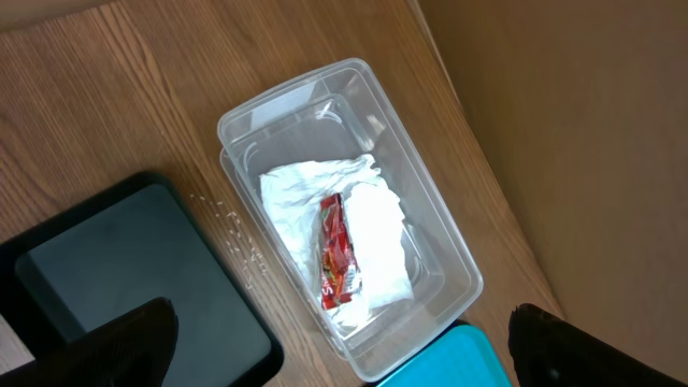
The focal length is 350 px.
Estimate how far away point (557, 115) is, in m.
0.441
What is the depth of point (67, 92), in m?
0.385
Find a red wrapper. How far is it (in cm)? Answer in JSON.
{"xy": [340, 273], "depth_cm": 41.1}
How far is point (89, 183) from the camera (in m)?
0.383
